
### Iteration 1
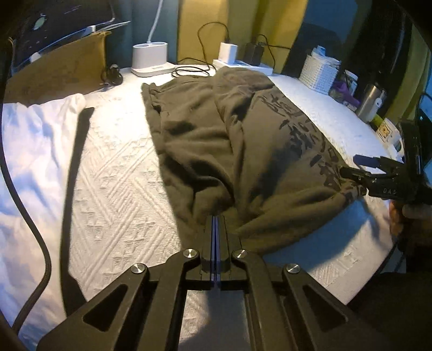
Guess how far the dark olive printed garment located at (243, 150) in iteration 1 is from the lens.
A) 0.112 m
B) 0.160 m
B)
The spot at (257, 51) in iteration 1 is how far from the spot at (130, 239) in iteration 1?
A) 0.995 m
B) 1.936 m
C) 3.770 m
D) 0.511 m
D)

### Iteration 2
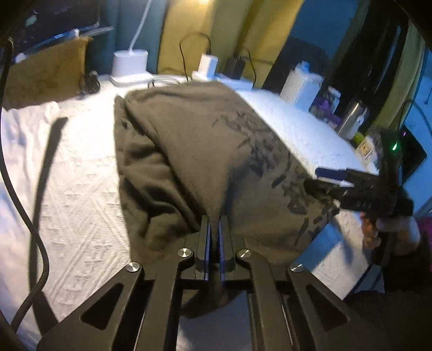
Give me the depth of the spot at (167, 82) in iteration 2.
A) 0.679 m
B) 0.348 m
B)
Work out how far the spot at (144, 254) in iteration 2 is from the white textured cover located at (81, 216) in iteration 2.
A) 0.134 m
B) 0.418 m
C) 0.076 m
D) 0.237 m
C)
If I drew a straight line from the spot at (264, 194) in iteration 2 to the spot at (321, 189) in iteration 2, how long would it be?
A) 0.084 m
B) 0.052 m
A)
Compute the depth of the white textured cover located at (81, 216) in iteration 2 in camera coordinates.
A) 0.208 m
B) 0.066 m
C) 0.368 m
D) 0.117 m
D)
